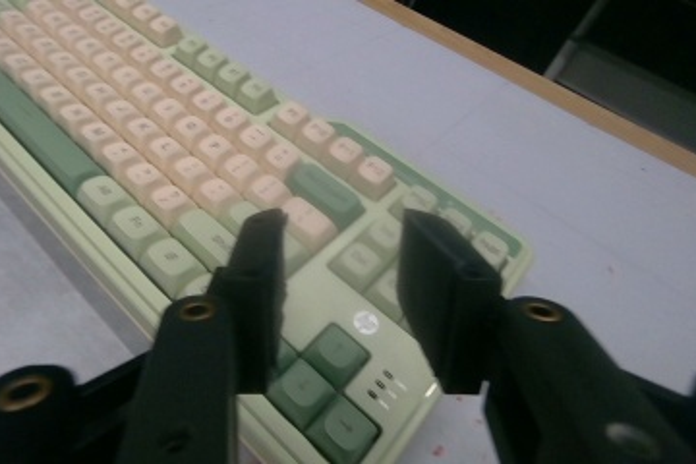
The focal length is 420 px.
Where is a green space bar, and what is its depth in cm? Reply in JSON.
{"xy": [66, 161], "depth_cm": 19.0}
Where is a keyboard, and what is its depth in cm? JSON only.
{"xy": [147, 142], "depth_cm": 20.7}
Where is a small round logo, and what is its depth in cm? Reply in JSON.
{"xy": [368, 323], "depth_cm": 16.8}
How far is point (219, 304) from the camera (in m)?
0.074
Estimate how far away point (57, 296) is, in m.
0.178
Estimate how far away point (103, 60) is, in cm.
24.0
